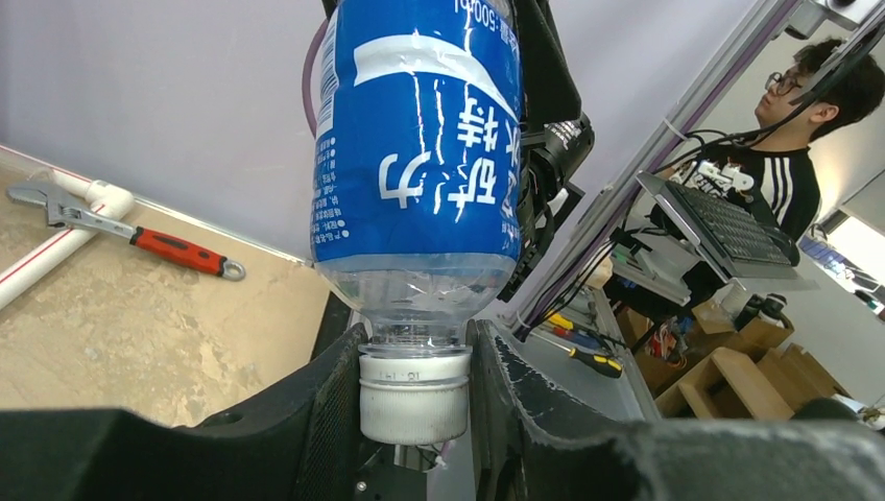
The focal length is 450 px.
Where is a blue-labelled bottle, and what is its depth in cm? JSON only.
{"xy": [415, 172], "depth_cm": 10.5}
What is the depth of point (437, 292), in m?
0.113
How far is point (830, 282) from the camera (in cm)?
221.6
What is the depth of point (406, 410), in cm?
11.2
